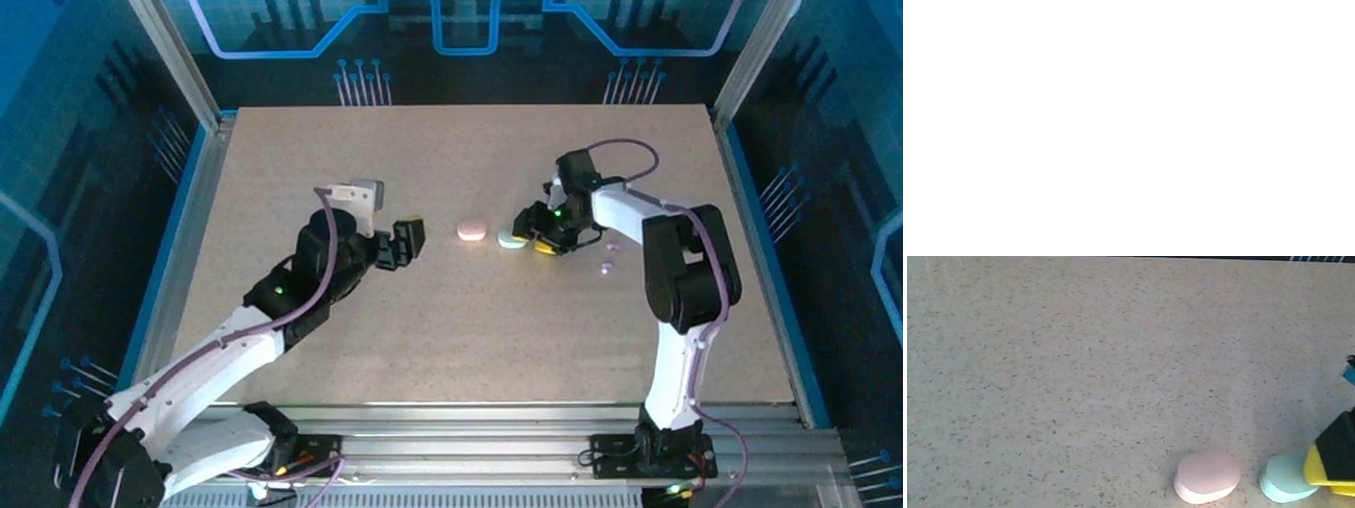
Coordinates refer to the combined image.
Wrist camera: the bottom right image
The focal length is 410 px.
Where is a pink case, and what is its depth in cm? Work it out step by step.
Position in the image: (1207, 476)
Endpoints: (1175, 477), (1240, 477)
Apparent size = 1240 − 1175 = 65 px
Physical size ≈ 5.8 cm
Depth = focal length × physical size ÷ apparent size = 410 × 5.8 ÷ 65 = 36.6 cm
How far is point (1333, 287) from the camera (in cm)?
66.7
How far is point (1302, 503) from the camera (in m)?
0.384
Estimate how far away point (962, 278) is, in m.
0.468
